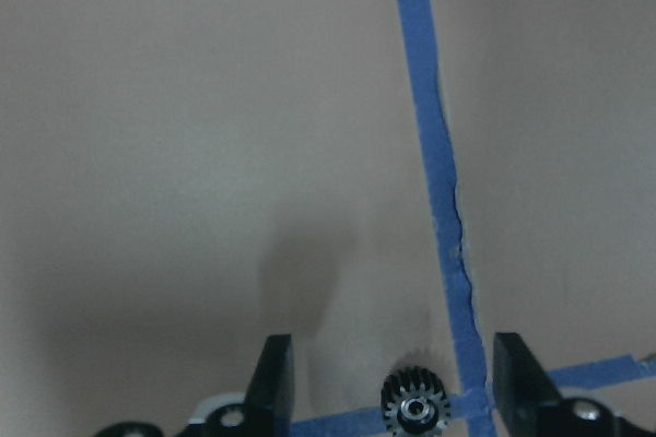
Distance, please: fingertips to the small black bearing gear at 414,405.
Around 1.9 cm, I'd say.

